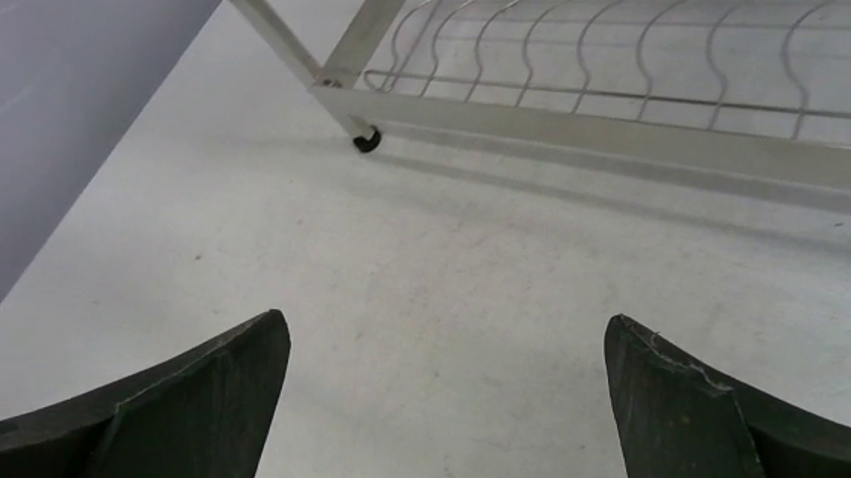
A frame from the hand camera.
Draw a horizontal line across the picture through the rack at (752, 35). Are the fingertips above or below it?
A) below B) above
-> A
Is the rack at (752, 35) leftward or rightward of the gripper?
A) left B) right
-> B
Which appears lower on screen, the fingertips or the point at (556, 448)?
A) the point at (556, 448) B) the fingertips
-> A
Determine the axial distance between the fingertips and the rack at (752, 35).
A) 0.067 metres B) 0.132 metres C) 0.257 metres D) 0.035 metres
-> C
